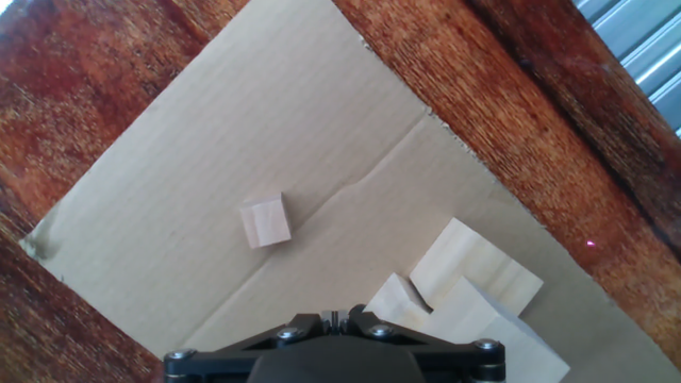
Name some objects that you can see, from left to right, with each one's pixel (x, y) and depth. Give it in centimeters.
light wooden block: [265, 220]; 34.0 cm
brown cardboard sheet: [288, 98]; 35.8 cm
light wooden block: [397, 302]; 34.9 cm
light wooden block: [459, 251]; 33.8 cm
light wooden block: [466, 314]; 29.6 cm
grey corrugated metal panel: [658, 59]; 38.9 cm

